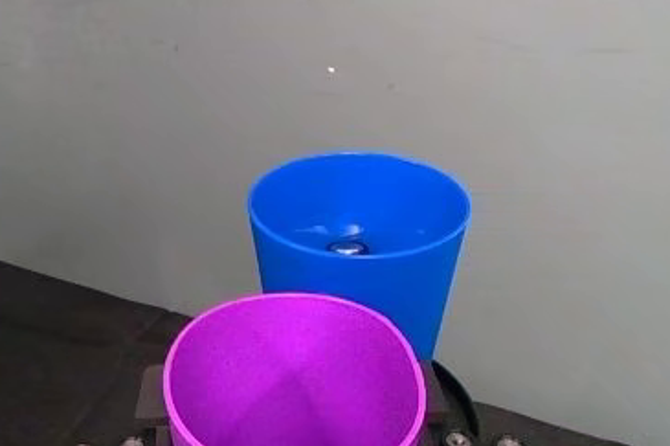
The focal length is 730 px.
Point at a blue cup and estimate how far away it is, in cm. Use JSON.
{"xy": [360, 226], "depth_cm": 23.0}
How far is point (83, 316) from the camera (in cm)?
43.5
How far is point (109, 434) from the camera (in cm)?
35.9
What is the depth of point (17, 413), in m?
0.374
